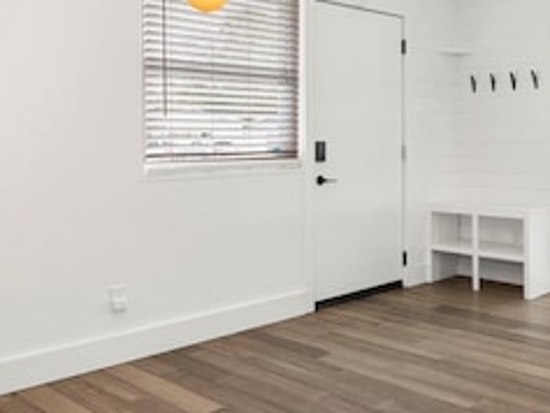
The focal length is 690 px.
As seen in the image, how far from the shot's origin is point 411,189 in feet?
18.0

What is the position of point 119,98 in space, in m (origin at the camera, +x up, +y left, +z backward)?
(0.59, 0.81, -3.80)

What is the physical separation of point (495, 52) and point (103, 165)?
11.1ft

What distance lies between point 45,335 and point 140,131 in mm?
1137

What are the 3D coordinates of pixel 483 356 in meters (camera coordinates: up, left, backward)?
(-0.81, -1.16, -3.77)

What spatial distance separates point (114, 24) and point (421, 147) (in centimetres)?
276

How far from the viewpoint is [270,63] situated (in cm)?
448

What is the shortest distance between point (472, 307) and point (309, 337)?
130 centimetres

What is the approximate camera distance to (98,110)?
3732mm

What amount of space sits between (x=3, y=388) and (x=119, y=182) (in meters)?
1.12

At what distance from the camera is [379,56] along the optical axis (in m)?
5.13

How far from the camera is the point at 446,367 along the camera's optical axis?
3618 mm

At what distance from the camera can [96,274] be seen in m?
3.80

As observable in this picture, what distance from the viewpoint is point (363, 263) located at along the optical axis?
520 cm

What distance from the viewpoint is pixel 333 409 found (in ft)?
10.4

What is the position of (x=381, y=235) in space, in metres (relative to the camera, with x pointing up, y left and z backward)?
(-0.21, -0.85, -5.32)

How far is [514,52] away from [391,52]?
1056 millimetres

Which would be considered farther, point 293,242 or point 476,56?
point 476,56

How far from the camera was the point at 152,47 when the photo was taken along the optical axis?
154 inches

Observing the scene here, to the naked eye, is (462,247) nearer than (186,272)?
No
